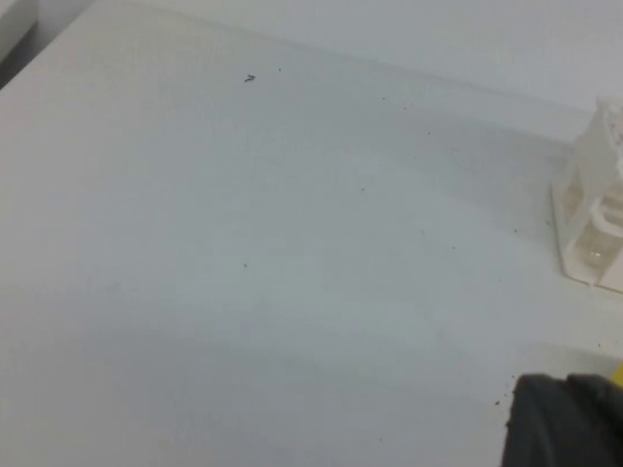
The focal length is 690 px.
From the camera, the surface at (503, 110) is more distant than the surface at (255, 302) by 223 millimetres.
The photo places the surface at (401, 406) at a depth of 295 millimetres.
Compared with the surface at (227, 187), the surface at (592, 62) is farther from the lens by 157 millimetres.
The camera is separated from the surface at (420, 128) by 508 millimetres.
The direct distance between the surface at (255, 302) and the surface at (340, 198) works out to 110 millimetres.
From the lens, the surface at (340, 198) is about 416 millimetres away.
